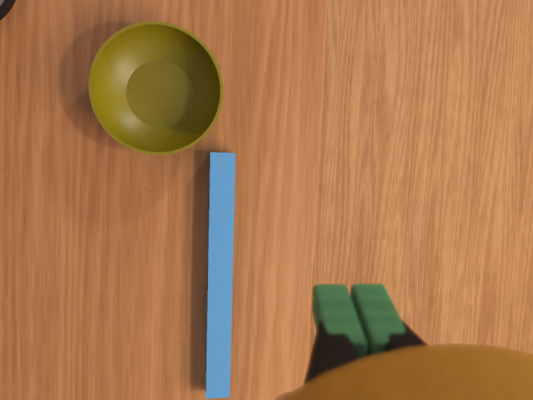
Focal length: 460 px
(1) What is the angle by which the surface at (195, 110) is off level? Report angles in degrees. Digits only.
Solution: 33
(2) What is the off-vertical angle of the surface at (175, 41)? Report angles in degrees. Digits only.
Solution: 39
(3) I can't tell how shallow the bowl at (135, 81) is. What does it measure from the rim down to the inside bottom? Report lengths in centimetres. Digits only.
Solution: 3
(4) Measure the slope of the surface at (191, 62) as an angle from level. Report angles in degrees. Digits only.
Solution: 38
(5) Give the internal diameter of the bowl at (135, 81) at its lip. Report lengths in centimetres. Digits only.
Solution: 10
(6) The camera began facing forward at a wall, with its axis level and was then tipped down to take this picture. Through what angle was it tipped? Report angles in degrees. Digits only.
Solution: 80
